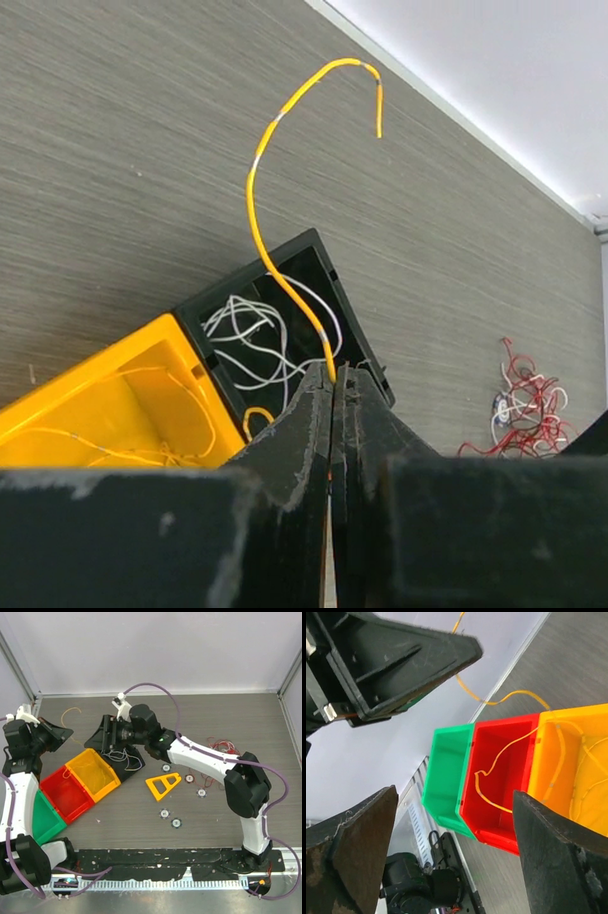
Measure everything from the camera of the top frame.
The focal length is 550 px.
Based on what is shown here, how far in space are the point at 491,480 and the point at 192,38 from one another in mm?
450

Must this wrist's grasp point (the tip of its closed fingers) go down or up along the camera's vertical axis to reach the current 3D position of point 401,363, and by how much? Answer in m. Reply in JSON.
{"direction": "down", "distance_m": 0.039}

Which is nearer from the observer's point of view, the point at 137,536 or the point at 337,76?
the point at 137,536

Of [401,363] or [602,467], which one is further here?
[401,363]

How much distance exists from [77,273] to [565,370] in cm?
68.9

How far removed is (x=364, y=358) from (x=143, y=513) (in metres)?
0.357

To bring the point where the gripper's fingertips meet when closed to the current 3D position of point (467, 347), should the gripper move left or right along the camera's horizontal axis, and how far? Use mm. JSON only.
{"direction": "right", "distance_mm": 175}

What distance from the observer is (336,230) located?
493 mm

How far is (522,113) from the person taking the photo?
673 millimetres

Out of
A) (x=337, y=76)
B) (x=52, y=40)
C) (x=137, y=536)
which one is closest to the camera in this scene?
(x=137, y=536)

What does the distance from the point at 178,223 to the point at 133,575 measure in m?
0.375

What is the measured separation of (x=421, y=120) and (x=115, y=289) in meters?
0.406

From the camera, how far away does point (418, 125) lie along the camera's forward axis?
0.603 m

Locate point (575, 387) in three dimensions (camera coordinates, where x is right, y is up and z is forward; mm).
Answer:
(409, -125, 789)

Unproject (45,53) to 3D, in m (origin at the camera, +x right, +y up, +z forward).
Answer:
(-0.157, 0.153, 0.346)

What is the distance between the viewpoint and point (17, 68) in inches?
13.17

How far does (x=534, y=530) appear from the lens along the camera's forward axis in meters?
0.031

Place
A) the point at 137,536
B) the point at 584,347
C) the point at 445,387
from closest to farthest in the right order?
the point at 137,536, the point at 445,387, the point at 584,347

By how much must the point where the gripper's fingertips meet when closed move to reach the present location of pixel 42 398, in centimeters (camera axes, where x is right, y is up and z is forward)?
(-12.3, -2.2, 9.8)

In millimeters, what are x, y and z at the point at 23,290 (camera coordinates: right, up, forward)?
(-157, 7, 322)

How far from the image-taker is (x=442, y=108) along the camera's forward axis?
639 millimetres

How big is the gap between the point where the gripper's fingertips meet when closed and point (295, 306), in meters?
0.257

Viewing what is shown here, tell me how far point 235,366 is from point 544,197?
611 millimetres

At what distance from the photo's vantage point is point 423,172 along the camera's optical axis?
0.596 meters

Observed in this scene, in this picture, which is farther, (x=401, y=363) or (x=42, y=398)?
(x=401, y=363)

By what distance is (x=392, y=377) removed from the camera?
520 millimetres

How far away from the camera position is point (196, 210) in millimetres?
402
